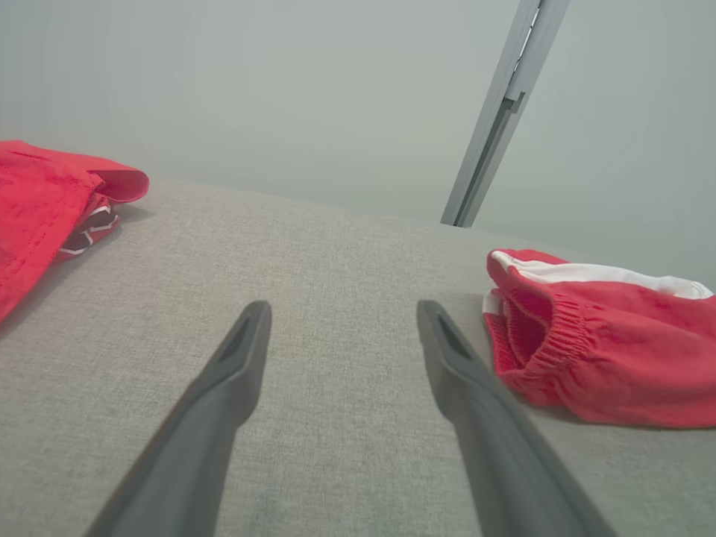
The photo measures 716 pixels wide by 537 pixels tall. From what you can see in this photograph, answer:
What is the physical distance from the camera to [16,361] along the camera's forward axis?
0.590ft

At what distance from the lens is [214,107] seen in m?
0.62

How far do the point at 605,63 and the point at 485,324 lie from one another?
0.59m

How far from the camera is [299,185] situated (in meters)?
0.71

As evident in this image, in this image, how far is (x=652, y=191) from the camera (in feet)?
2.37

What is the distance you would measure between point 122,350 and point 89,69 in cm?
62.8

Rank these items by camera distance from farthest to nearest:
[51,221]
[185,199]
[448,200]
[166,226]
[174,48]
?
[448,200], [174,48], [185,199], [166,226], [51,221]

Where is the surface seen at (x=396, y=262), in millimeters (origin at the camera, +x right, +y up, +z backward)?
(33, 5, -326)

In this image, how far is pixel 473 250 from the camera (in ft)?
1.28

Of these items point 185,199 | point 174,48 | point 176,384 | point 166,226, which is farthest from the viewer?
point 174,48

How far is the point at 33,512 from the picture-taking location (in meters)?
0.14

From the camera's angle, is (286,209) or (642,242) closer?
(286,209)

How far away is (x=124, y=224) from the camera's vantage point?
29.7cm

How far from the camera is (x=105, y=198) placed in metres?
0.26

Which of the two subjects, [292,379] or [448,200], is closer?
[292,379]

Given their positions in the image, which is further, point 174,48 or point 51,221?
point 174,48

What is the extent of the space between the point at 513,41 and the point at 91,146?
2.481 feet

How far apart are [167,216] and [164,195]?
50mm

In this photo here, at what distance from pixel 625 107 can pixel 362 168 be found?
0.47 meters

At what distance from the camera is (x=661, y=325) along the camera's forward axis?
21.2 cm

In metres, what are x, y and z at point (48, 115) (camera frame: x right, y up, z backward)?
(-0.553, 0.274, -0.622)

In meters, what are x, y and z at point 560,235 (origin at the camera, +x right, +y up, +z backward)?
(0.422, 0.069, -0.778)

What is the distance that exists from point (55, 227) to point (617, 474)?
35.9 centimetres
